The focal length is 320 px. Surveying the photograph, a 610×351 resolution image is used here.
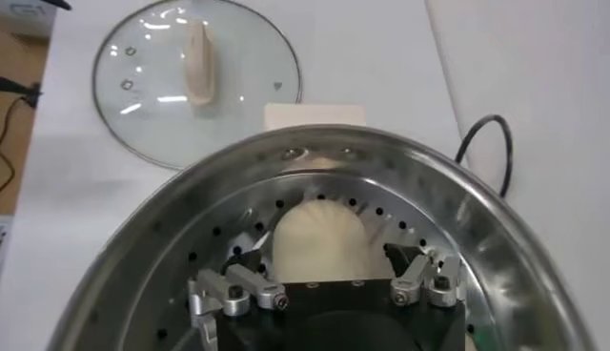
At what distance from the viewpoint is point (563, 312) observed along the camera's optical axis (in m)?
0.184

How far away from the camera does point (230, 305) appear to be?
5.62 inches

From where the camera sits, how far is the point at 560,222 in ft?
1.419

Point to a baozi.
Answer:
(319, 229)

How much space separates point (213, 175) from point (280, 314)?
9.7 cm

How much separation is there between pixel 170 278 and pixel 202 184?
7.6 centimetres

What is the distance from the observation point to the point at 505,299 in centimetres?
21.0

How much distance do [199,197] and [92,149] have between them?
280 mm

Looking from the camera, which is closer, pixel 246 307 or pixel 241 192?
pixel 246 307

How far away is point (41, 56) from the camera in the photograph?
1.178 metres

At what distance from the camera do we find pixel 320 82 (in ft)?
1.535

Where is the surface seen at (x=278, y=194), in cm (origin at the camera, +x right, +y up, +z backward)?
(-2.4, -1.2, -25.9)

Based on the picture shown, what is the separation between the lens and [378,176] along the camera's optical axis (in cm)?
25.6

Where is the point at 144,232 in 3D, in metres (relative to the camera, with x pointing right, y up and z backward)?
(-0.090, -0.029, -0.173)

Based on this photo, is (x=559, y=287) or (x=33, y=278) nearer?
(x=559, y=287)

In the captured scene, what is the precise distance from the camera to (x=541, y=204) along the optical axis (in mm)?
435

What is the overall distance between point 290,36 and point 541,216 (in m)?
0.445

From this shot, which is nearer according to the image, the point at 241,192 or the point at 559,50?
the point at 241,192
